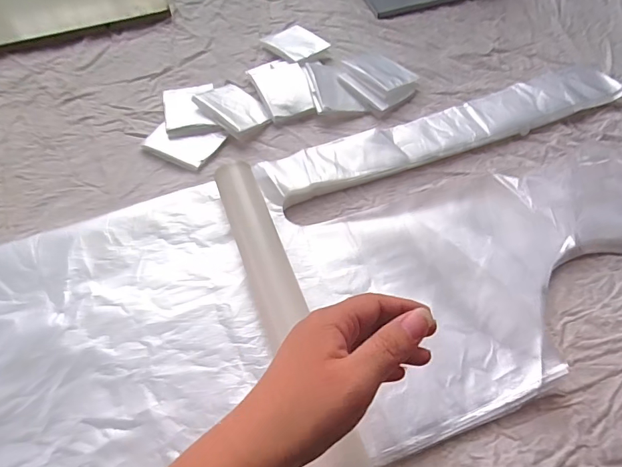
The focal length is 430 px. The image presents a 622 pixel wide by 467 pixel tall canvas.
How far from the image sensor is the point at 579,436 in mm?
338

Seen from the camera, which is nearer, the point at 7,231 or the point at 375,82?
the point at 7,231

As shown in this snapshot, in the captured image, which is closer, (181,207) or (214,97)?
(181,207)

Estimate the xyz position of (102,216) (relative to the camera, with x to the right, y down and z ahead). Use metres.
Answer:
(-0.212, -0.017, 0.440)

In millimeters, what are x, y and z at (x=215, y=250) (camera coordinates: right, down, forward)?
(-94, 17, 423)

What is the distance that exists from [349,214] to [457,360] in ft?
0.573

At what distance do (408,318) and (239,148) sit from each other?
34.6cm

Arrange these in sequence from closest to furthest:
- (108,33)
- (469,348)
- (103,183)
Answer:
(469,348), (103,183), (108,33)

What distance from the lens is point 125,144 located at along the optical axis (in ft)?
1.660

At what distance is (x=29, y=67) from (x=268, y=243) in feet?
1.506

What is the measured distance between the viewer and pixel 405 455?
32.4cm

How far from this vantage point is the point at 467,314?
0.381m

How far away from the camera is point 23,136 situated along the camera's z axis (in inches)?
20.34

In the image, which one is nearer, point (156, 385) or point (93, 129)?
point (156, 385)

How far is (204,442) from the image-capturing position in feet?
0.677

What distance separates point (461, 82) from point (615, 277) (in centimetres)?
29.4

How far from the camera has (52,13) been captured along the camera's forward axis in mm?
679

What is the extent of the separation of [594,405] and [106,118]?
585 millimetres

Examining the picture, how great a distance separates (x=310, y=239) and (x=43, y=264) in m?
0.253

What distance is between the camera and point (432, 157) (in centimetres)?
48.0

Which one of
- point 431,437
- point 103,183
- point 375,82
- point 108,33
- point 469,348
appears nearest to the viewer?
point 431,437

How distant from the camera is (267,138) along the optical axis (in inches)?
20.13

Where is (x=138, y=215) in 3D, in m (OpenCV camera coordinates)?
(-0.176, -0.018, 0.440)
